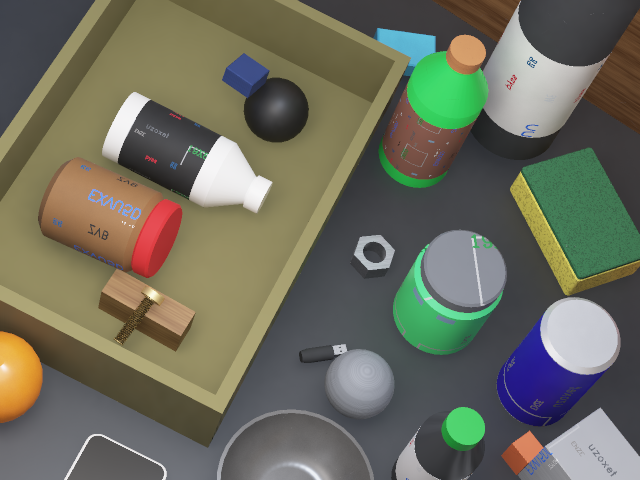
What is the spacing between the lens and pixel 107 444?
1231 millimetres

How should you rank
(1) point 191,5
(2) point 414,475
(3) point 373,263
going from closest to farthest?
1. (2) point 414,475
2. (3) point 373,263
3. (1) point 191,5

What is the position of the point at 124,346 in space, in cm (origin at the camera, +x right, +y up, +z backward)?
(-15.8, -8.6, -127.8)

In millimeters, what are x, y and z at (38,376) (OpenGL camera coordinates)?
(-215, -104, -1204)

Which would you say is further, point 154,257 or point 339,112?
point 339,112

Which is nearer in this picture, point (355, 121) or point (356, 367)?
point (356, 367)

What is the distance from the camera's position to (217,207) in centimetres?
135.5

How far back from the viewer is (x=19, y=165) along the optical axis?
1317 millimetres

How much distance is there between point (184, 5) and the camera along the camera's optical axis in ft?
4.725

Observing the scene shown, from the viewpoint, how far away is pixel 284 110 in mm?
1352

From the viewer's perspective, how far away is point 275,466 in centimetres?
125.6

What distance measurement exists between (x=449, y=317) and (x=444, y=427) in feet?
0.393

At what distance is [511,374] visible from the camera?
1.294 metres

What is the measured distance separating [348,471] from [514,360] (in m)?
0.165

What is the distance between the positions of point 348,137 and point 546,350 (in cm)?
30.1

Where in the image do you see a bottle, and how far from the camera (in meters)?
[435, 114], 1.308 meters

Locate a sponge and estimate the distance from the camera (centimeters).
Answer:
(578, 220), 138.3 centimeters

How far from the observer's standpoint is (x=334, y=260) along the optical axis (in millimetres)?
1358

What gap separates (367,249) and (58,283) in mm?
267
